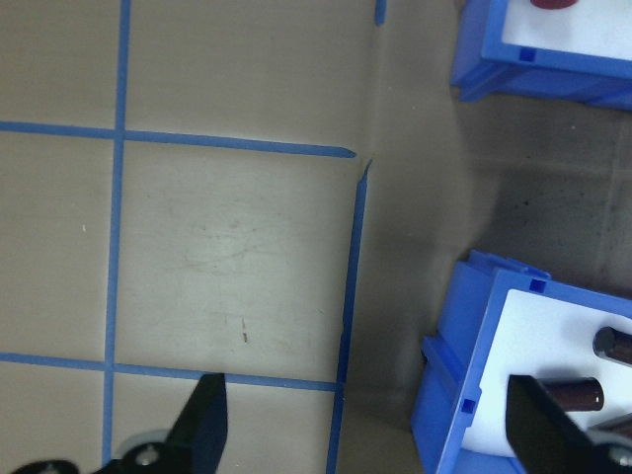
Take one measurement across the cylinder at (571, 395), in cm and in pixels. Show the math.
True span ≈ 2.9 cm
Endpoints: (571, 379), (572, 411)
Span in pixels = sqrt((572 - 571)^2 + (411 - 379)^2) = 32 px
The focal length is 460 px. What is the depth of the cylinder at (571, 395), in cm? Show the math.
Depth = focal length * true span / span in pixels = 460 * 2.9 / 32 = 41.7 cm
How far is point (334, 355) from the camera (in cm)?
44.0
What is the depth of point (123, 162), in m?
0.418
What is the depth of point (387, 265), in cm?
42.9
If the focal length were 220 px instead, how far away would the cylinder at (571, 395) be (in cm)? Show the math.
Depth = focal length * true span / span in pixels = 220 * 2.9 / 32 = 19.9 cm
